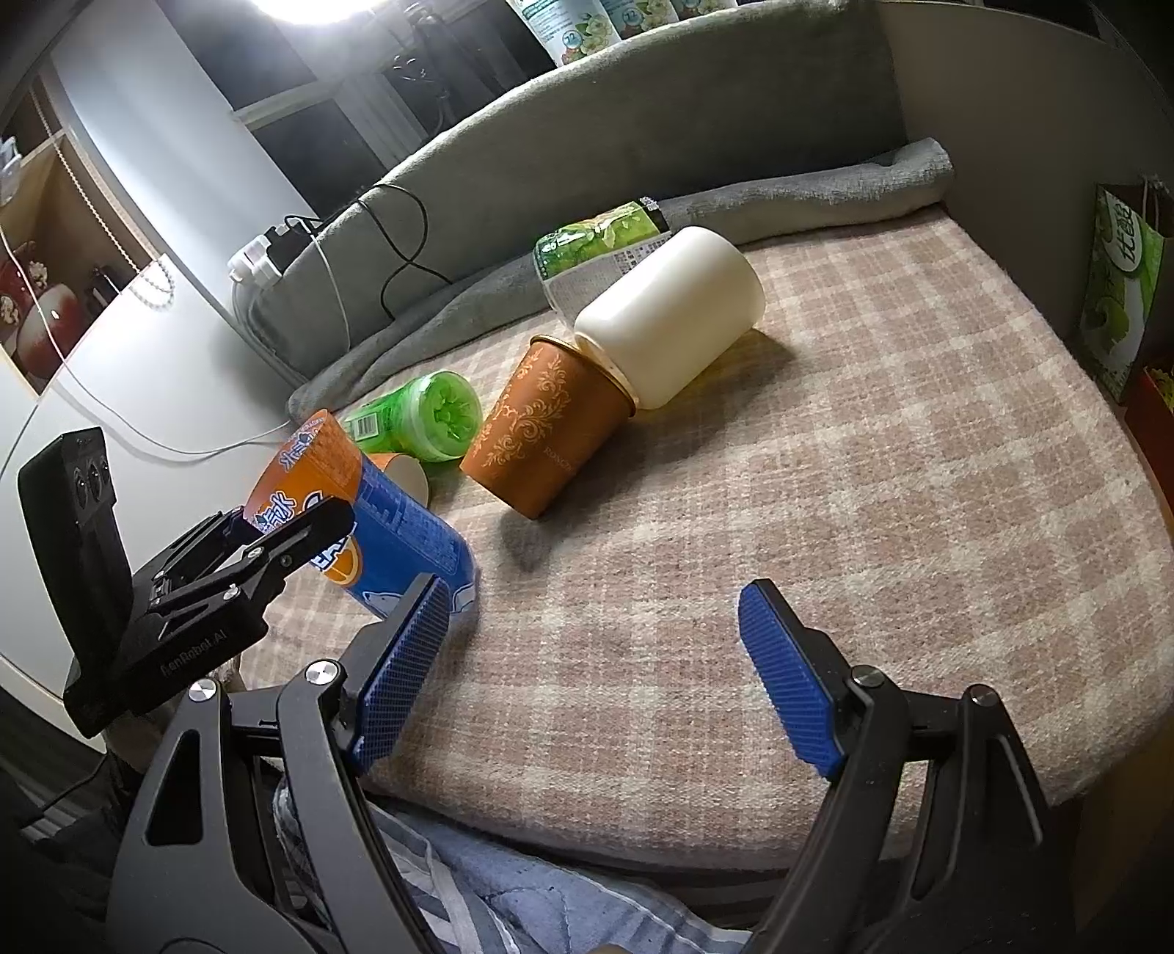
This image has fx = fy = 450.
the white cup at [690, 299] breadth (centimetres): 6.6
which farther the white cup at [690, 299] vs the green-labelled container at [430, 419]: green-labelled container
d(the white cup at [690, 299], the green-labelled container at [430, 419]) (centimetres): 18.4
